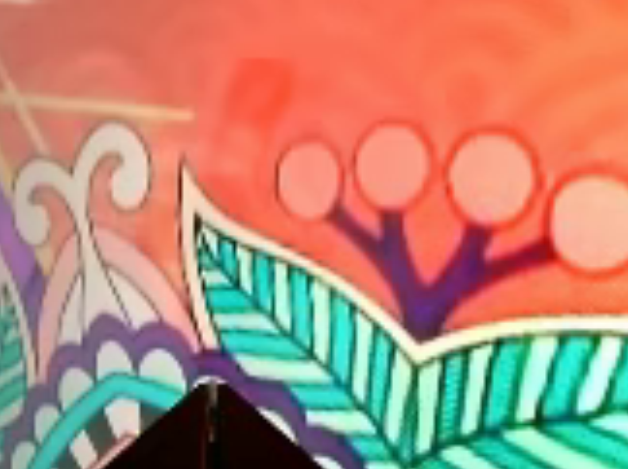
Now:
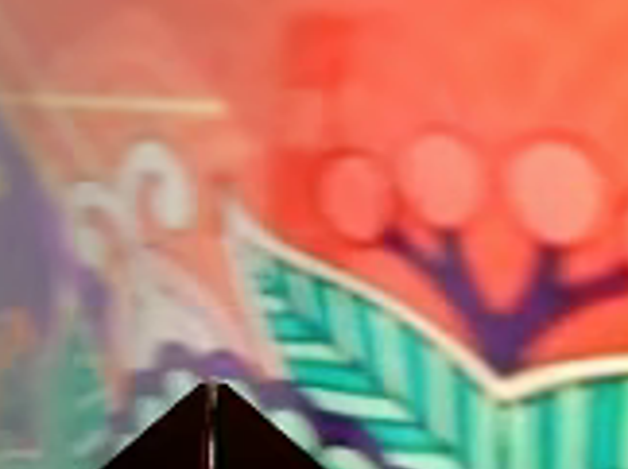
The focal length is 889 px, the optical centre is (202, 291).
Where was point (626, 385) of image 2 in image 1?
[526, 344]
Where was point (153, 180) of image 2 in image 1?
[110, 161]
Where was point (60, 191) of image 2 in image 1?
[10, 170]
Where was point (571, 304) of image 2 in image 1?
[489, 276]
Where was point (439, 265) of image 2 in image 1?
[376, 243]
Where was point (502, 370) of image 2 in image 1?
[419, 335]
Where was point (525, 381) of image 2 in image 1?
[438, 345]
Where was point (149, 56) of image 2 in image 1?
[123, 48]
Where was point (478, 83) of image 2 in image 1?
[426, 88]
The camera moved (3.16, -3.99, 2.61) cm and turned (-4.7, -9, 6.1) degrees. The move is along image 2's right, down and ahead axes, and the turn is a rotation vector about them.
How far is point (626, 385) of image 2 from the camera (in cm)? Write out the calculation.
In image 1: (526, 344)
Lens distortion: small
Without the rotation = (526, 344) rotated by (4.7, 9, -6.1) degrees = (695, 227)
Disparity in y = 227 − 385 = -158 px
Pixels from centre = 227 − 291 = -64 px
Depth = (focal length × move down − pixels from centre × move ahead) / disparity = (889 × (-3.99) − (-64) × 2.61) / (-158) = (-3547.11 − (-167.04)) / (-158) = -3380.07 / (-158) = 21.4 cm
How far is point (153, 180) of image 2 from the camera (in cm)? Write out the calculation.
In image 1: (110, 161)
Lens distortion: small
Without the rotation = (110, 161) rotated by (4.7, 9, -6.1) degrees = (232, 90)
Disparity in y = 90 − 180 = -90 px
Pixels from centre = 90 − 291 = -201 px
Depth = (focal length × move down − pixels from centre × move ahead) / disparity = (889 × (-3.99) − (-201) × 2.61) / (-90) = (-3547.11 − (-524.61)) / (-90) = -3022.5 / (-90) = 33.6 cm
